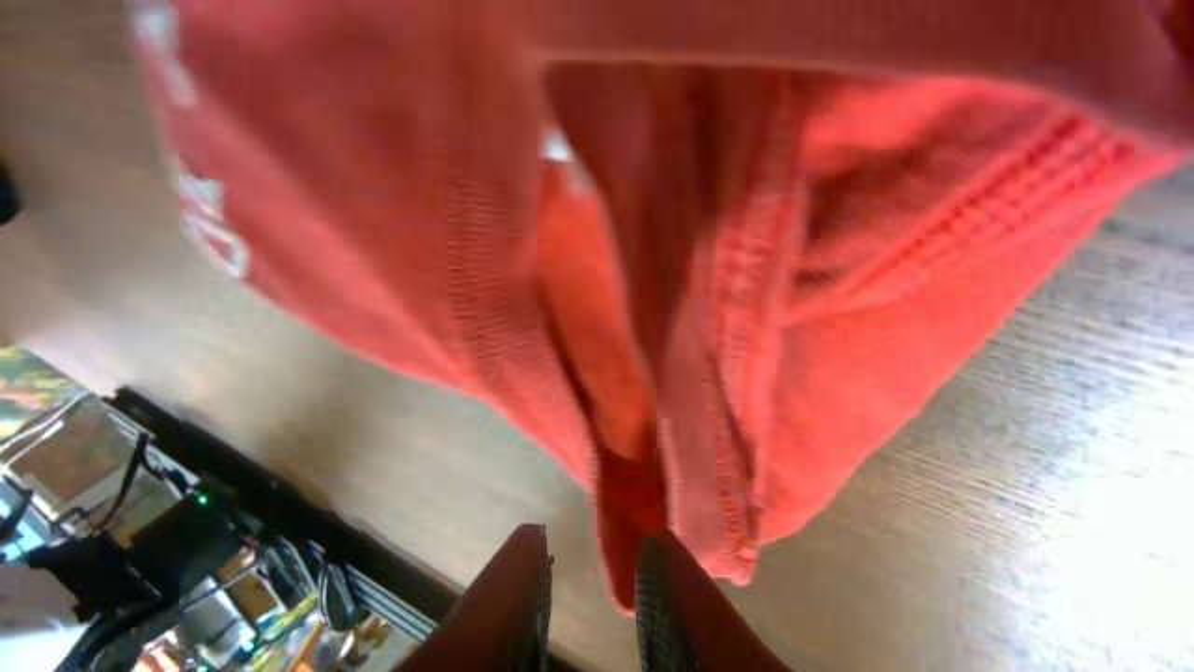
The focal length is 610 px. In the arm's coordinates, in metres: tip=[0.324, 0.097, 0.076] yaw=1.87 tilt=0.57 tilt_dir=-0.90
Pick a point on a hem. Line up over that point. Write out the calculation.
Hem: at (749, 336)
Where the gripper would land: (743, 332)
Offset right in the image ~ 0.002 m
Offset up in the image ~ -0.001 m
Image right, in the arm's axes = (cos(yaw), sin(yaw)) = (cos(1.87), sin(1.87)) = (-0.295, 0.956)
Image up, in the arm's axes = (-sin(yaw), cos(yaw)) = (-0.956, -0.295)
Move = offset right * image right + offset up * image up = 0.002 * (-0.295, 0.956) + (-0.001) * (-0.956, -0.295) = (0.000, 0.002) m
New position = tip + move = (0.324, 0.097) + (0.000, 0.002) = (0.324, 0.099) m
Length of the move = sqrt(0.000**2 + 0.002**2) = 0.002 m
Lined up before moving (within 0.02 m)? 0.002 < 0.02, so yes
